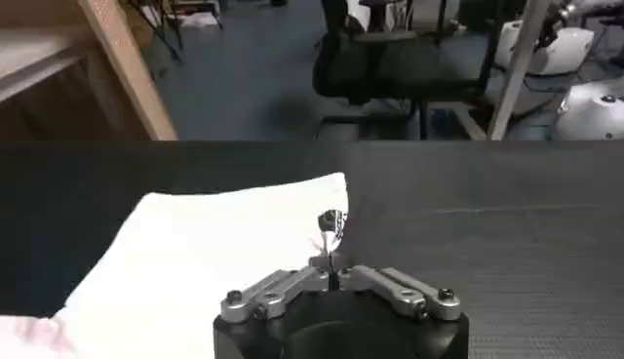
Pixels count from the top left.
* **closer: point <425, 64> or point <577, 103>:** point <425, 64>
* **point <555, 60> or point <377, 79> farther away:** point <555, 60>
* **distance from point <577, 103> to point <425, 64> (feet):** 2.7
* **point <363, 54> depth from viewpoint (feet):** 4.0
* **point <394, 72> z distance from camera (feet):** 4.1
